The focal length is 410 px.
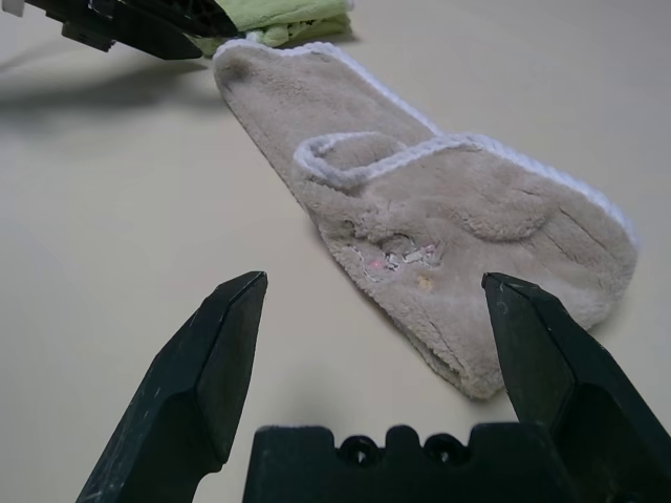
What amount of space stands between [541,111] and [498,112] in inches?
1.45

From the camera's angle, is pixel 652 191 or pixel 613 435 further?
pixel 652 191

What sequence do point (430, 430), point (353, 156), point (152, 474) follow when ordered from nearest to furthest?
point (152, 474)
point (430, 430)
point (353, 156)

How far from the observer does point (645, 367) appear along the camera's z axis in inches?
6.49

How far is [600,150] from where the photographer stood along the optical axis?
0.893 feet

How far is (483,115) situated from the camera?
0.933 feet

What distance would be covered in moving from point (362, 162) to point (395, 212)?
1.69 inches

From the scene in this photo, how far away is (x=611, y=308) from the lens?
183 millimetres

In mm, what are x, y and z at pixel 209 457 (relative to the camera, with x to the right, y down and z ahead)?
(-25, 42, 87)

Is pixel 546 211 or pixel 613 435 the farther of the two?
pixel 546 211

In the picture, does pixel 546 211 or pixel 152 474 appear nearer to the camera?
pixel 152 474

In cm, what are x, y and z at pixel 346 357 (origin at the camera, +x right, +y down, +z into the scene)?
(0.8, 4.3, 17.6)

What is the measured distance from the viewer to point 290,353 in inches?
6.89

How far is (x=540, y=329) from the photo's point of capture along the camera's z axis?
0.294 ft

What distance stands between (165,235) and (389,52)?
0.806 feet

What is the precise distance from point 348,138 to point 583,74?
0.266 meters

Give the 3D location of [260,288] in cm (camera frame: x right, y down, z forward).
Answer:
(-2.0, 1.0, 12.2)

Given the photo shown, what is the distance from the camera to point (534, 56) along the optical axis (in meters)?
0.371

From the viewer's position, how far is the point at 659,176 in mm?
258

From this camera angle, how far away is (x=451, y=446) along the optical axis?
0.209 ft

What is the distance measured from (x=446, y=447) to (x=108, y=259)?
186 millimetres

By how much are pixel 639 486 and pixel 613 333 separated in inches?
5.23

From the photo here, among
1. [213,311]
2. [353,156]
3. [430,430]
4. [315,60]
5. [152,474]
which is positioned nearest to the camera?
[152,474]
